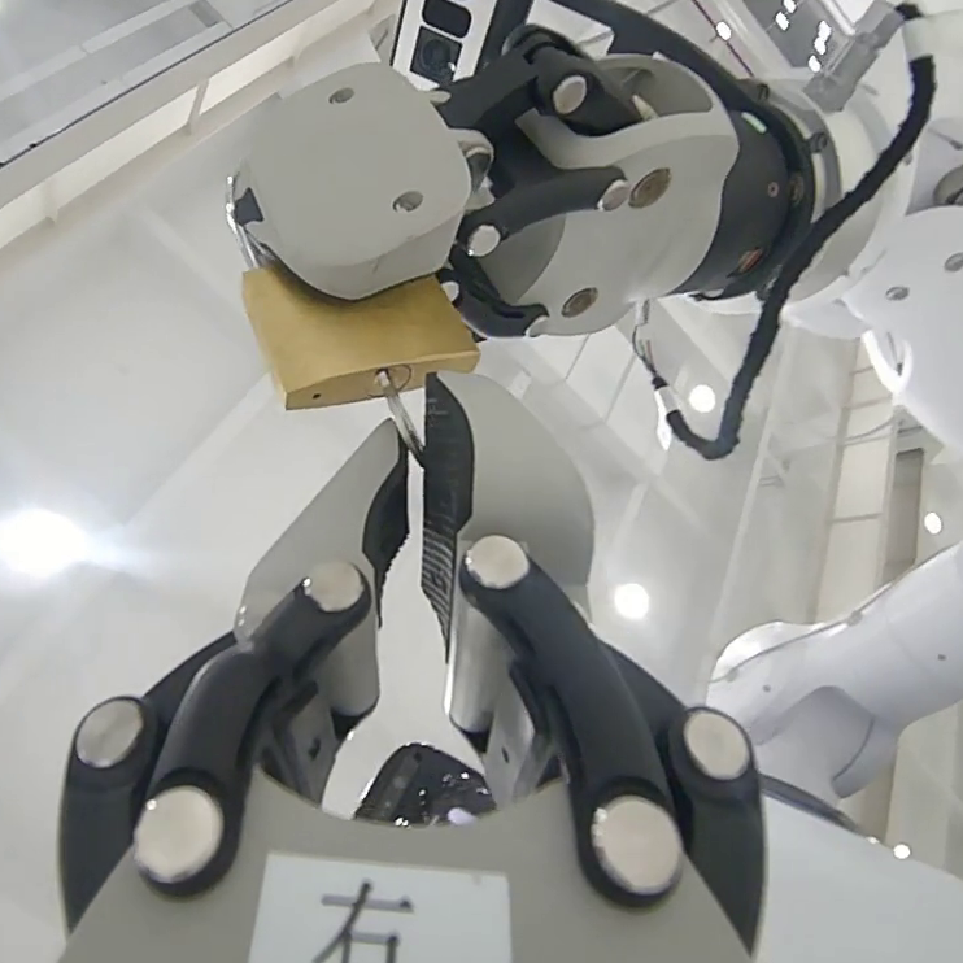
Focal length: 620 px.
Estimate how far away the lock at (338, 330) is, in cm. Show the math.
Real size ≈ 4.1 cm
Opposite edges: (257, 343), (455, 312)
Size in pixels = √((455 − 257)² + (343 − 312)²) = 200 px
Depth = focal length × real size ÷ size in pixels = 620 × 4.1 ÷ 200 = 12.7 cm
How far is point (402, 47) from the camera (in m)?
0.215
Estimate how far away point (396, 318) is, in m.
0.126
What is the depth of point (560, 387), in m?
4.636
